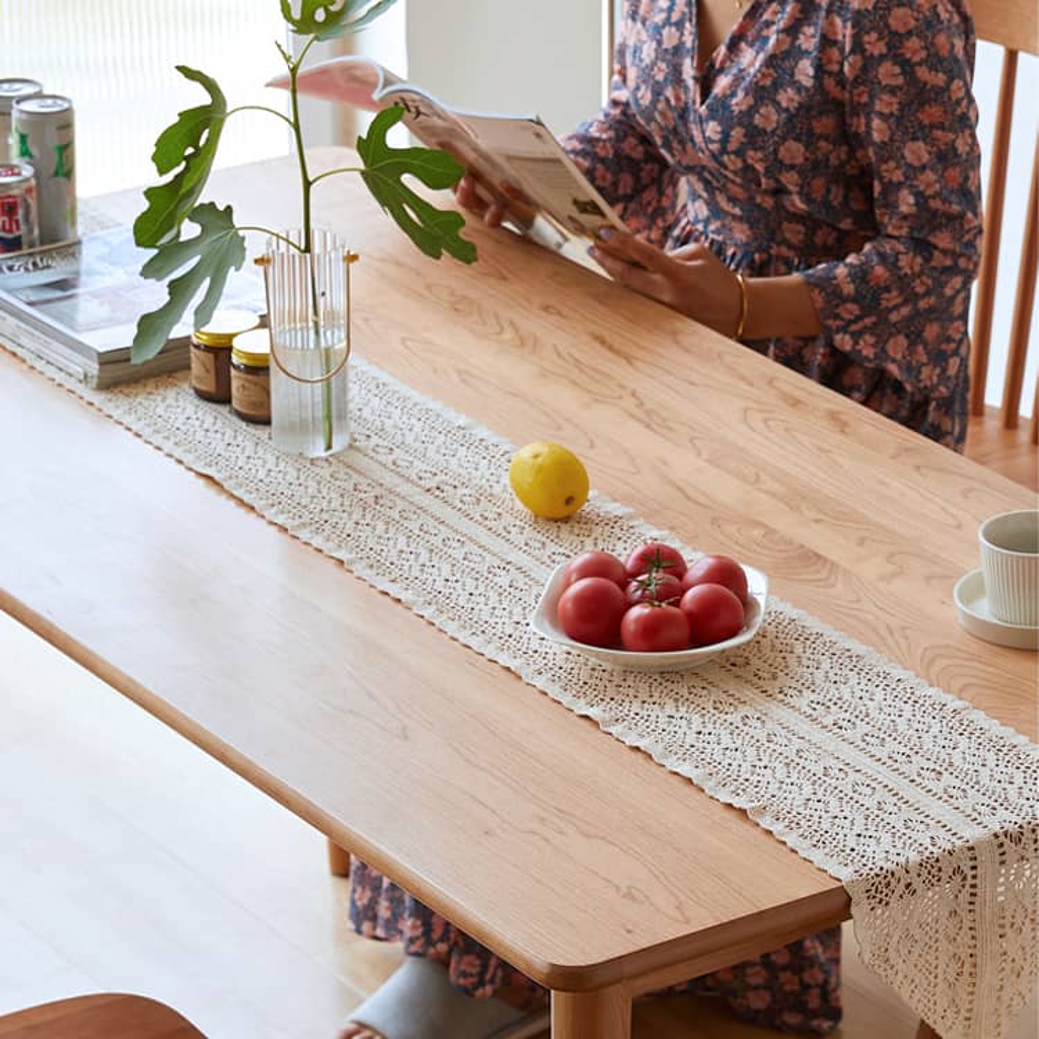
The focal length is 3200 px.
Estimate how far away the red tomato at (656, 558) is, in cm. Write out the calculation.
Edges: (625, 561), (686, 565)
Real size ≈ 5.3 cm
Size in the image = √((686 - 625)² + (565 - 561)²) = 61 px
Depth = focal length × real size / size in the image = 3200 × 5.3 / 61 = 278.0 cm
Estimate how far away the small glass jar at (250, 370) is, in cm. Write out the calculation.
Edges: (253, 328), (253, 423)
Real size ≈ 9.1 cm
Size in the image = 423 - 328 = 95 px
Depth = focal length × real size / size in the image = 3200 × 9.1 / 95 = 306.5 cm
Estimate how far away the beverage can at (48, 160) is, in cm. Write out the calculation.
Edges: (42, 94), (46, 245)
Real size ≈ 16.2 cm
Size in the image = √((46 - 42)² + (245 - 94)²) = 151 px
Depth = focal length × real size / size in the image = 3200 × 16.2 / 151 = 343.3 cm
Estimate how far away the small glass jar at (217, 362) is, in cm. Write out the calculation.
Edges: (238, 309), (201, 399)
Real size ≈ 9.4 cm
Size in the image = √((238 - 201)² + (399 - 309)²) = 97 px
Depth = focal length × real size / size in the image = 3200 × 9.4 / 97 = 310.1 cm
